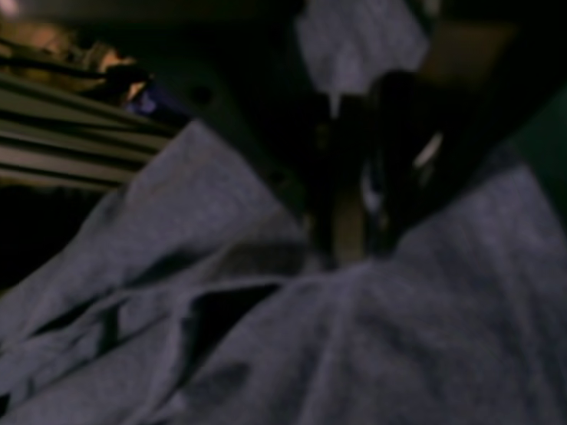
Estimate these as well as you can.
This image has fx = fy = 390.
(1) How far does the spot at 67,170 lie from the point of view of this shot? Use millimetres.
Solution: 404 mm from the camera.
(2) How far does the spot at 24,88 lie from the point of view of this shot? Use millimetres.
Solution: 375 mm from the camera.
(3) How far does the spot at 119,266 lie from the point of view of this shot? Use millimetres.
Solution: 279 mm from the camera.
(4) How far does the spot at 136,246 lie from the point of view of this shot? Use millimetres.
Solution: 268 mm from the camera.
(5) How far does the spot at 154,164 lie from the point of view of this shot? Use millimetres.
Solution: 269 mm from the camera.
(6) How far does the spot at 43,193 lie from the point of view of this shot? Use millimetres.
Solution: 1152 mm from the camera.
